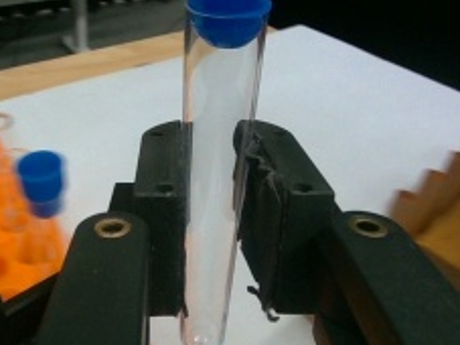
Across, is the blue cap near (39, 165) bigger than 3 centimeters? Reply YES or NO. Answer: NO.
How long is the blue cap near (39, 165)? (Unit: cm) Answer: I'd put the blue cap near (39, 165) at 2.2 centimeters.
